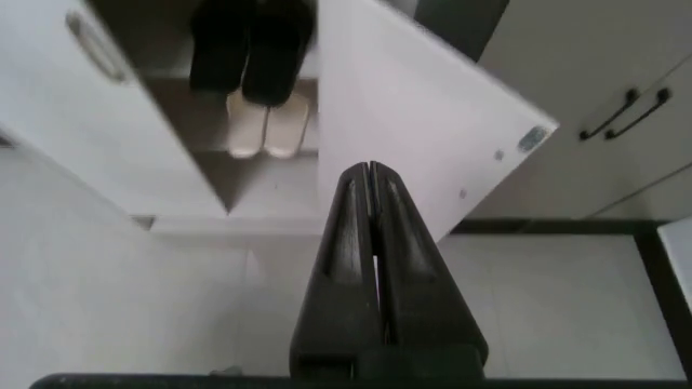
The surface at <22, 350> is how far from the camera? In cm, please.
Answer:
About 96.3 centimeters from the camera.
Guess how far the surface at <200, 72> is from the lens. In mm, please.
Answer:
The surface at <200, 72> sits about 566 millimeters away.
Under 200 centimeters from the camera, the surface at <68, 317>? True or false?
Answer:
True.
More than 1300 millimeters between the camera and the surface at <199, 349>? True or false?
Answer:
False.
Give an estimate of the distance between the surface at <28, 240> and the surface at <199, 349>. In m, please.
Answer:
Straight line: 0.612 meters.
